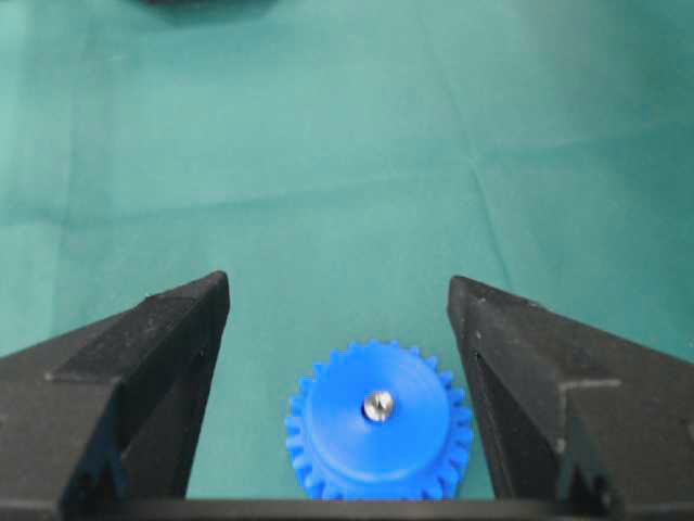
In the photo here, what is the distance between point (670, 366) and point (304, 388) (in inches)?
8.44

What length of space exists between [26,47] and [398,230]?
305mm

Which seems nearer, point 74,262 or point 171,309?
point 171,309

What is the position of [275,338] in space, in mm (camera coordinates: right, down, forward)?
(-34, 34, 357)

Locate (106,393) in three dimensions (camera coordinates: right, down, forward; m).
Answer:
(-0.031, 0.016, 0.091)

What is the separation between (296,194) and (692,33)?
288mm

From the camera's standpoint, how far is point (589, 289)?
36.3cm

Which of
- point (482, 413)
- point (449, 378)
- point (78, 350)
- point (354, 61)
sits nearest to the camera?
point (78, 350)

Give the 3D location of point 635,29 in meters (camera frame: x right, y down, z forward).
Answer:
(0.196, -0.161, 0.471)

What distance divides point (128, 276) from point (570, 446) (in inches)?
12.59

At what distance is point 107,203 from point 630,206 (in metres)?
0.297

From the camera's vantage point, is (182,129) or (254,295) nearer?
(254,295)

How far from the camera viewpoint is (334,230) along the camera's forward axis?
393 mm

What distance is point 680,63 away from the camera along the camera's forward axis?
451 mm

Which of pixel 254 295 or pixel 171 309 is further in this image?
pixel 254 295

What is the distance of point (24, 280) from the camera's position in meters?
0.384

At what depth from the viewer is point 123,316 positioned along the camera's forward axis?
120mm

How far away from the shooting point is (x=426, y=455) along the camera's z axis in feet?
0.904

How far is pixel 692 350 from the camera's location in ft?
1.120

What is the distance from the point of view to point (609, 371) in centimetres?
10.0

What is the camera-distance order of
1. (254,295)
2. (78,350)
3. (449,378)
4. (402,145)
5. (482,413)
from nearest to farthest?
(78,350)
(482,413)
(449,378)
(254,295)
(402,145)

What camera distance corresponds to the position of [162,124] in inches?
17.51

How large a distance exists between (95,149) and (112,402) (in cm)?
37.7
